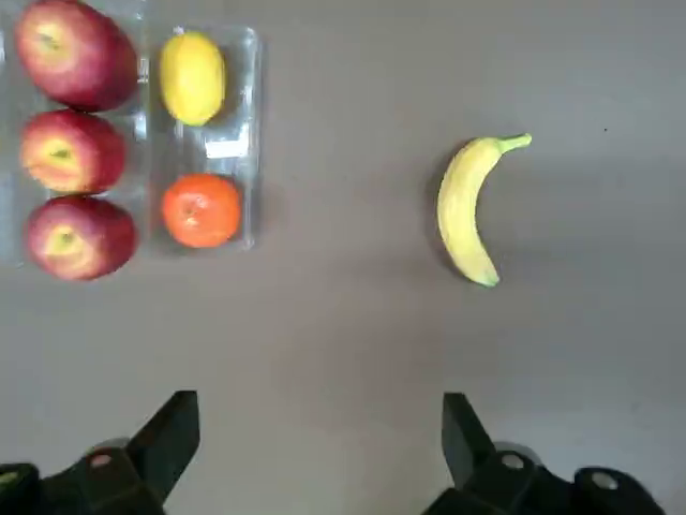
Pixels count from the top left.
(1) Range to the spot at pixel column 371, row 304?
Solution: around 19.8 inches
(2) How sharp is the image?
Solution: It is a little soft, but the objects are still easy to make out.
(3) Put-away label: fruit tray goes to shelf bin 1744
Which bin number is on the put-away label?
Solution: The label says bin 1744.
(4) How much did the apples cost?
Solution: The photo can't tell me that.
(5) What's the z-distance of the spot at pixel column 448, row 236 from the camera?
Solution: around 18.1 inches
(6) What's the range from the camera to the banana at column 466, row 209?
Solution: around 17.7 inches
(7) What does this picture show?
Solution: Two black gripper arms reach in from the bottom over a grey surface with a banana on the right and a clear plastic tray of apples, a lemon-like fruit and a small orange citrus fruit at the upper left.
(8) Is the distance from the camera to the spot at pixel column 628, row 471 smaller than the distance from the camera to the spot at pixel column 661, row 205?
Solution: no
